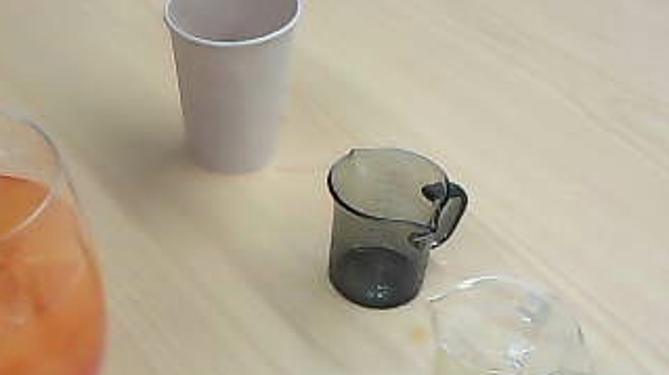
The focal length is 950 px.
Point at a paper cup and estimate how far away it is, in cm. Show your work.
Position in the image: (233, 21)
Edge pixels: (177, 63), (286, 83)
Apparent size = sqrt((286 - 177)**2 + (83 - 63)**2) = 111 px
Real size ~ 6.1 cm
Distance from the camera = focal length * real size / apparent size = 950 * 6.1 / 111 = 52.2 cm
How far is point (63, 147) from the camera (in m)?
0.585
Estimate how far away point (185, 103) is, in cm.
54.3
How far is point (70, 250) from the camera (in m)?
0.252
